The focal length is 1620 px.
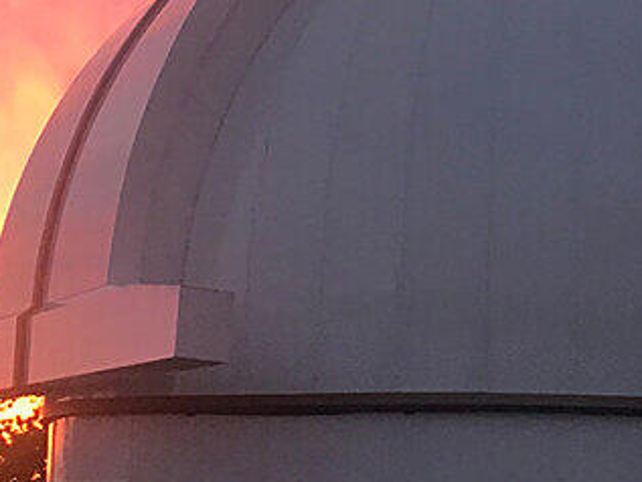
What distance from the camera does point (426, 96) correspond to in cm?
863

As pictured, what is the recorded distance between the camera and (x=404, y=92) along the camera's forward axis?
8.69 meters

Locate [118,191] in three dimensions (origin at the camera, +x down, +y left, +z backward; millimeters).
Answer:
(-267, 1096, -9038)

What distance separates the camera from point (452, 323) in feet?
26.7

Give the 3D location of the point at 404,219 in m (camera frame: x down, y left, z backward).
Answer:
(-0.11, -0.43, -8.34)

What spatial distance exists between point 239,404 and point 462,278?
4.65 ft

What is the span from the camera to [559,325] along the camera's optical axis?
8.07 metres

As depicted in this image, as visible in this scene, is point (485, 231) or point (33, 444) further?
point (33, 444)

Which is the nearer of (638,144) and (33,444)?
(638,144)

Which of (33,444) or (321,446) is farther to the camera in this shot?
(33,444)

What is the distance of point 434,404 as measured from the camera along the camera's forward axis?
8133 millimetres

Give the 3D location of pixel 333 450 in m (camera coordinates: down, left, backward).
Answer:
(1.09, -0.06, -8.41)

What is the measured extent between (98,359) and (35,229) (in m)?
2.41

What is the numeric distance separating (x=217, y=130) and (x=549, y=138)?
6.34 feet

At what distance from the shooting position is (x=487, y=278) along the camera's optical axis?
8146 millimetres

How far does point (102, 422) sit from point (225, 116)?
199 cm

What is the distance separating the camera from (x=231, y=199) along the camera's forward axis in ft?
29.3

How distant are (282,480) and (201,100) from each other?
2.17 m

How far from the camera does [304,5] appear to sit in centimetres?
950

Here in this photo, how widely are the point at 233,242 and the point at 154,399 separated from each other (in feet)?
3.36

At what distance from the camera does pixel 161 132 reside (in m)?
9.05
